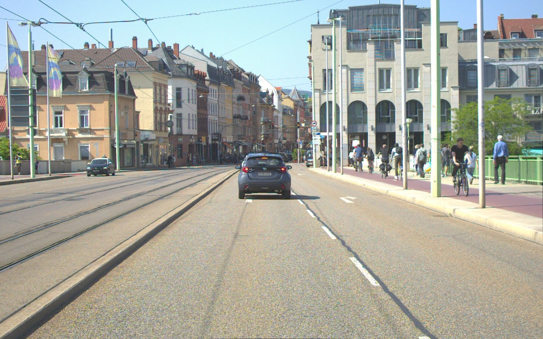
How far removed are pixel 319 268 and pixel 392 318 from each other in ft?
12.6

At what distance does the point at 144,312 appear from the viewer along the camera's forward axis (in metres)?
9.12

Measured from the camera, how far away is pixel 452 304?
962cm

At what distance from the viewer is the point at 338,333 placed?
8142 millimetres

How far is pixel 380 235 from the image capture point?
17.7 meters

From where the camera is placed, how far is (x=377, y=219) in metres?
21.9

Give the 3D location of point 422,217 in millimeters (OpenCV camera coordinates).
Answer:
(3603, 1199, 22778)

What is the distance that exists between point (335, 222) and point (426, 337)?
12.8 m

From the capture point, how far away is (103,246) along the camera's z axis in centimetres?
1467

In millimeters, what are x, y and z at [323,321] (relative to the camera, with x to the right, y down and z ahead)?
(473, 1376, 8599)

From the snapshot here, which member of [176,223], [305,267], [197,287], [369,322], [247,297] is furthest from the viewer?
[176,223]

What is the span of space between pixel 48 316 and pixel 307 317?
2321 mm

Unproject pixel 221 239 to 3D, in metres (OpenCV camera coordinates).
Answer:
(-0.84, 1.27, 16.69)

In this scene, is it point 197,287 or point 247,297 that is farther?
point 197,287

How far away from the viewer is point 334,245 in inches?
621

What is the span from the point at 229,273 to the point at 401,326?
3.96 meters

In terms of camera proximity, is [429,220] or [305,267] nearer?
[305,267]

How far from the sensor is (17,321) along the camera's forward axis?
807 cm

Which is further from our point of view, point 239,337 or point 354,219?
point 354,219

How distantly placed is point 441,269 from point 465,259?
4.23 feet

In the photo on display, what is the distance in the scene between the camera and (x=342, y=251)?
1471 cm

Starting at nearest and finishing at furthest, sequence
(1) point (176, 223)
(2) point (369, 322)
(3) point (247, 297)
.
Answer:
(2) point (369, 322) < (3) point (247, 297) < (1) point (176, 223)

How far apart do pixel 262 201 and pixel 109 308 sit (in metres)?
20.4
